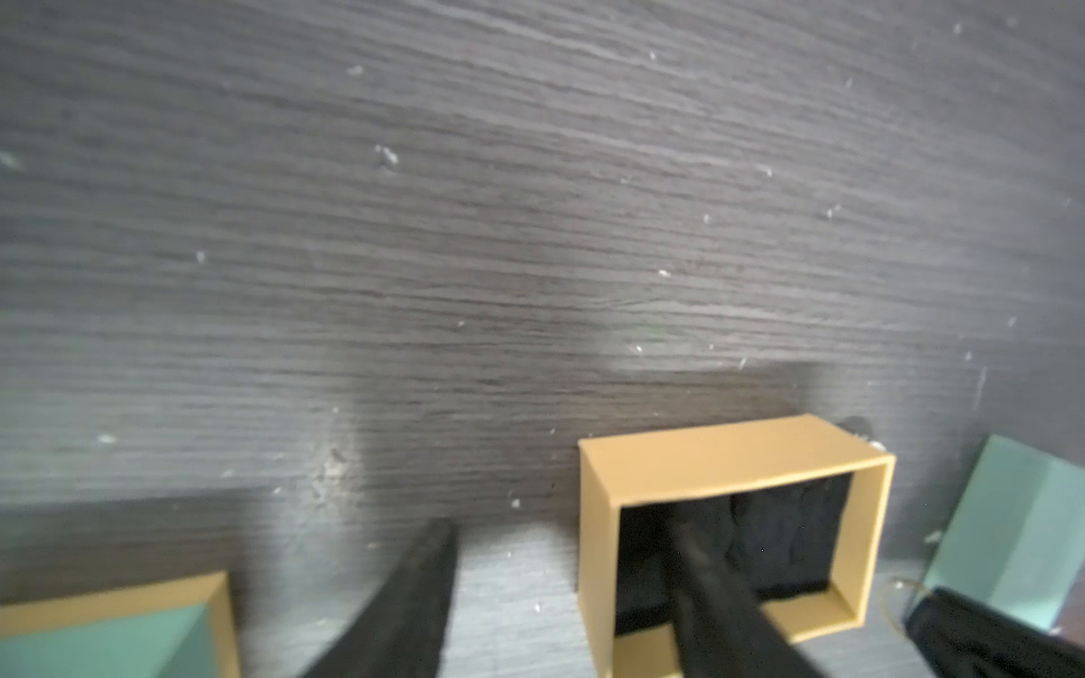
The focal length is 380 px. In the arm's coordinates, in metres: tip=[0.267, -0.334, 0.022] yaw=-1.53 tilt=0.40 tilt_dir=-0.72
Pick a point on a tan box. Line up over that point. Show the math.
Tan box: pixel (698, 462)
Going straight down, the gripper lands at: (546, 521)
Offset right in the image ≈ 0.032 m
Offset up in the image ≈ 0.022 m
Image right, in the arm's axes = (cos(yaw), sin(yaw)) = (cos(-1.53), sin(-1.53)) = (0.041, -0.999)
Image up, in the arm's axes = (-sin(yaw), cos(yaw)) = (0.999, 0.041)
Move = offset right × image right + offset up × image up = 0.032 × (0.041, -0.999) + 0.022 × (0.999, 0.041) = (0.023, -0.031) m
Target = tip + move = (0.267, -0.334) + (0.023, -0.031) = (0.290, -0.365) m
Distance to move = √(0.023² + (-0.031)²) = 0.039 m
Lined up already (within 0.02 m)? 0.039 ≥ 0.02, so no
